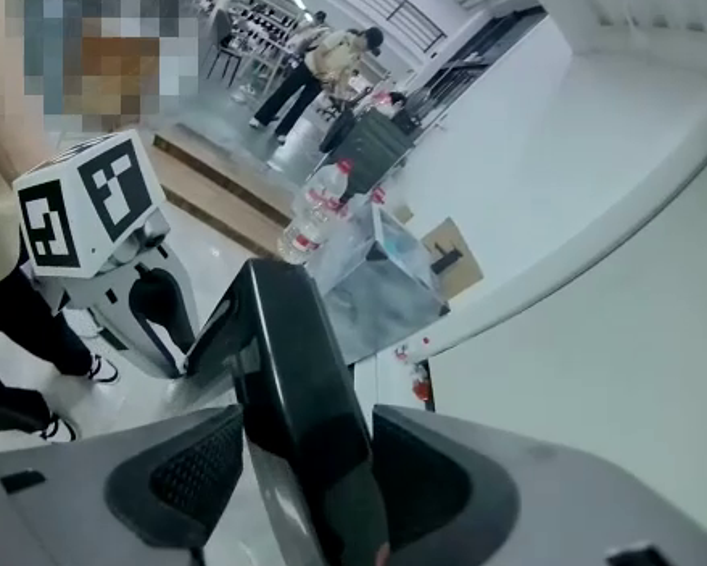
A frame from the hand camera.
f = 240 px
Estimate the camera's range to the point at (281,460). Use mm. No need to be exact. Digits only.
90
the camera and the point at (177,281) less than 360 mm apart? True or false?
True.
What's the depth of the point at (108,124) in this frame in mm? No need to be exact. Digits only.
1102
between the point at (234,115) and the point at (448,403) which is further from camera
point at (234,115)
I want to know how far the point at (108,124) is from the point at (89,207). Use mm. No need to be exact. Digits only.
2300
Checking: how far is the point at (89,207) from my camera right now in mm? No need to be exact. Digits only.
83
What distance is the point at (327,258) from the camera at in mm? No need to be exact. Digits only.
1332
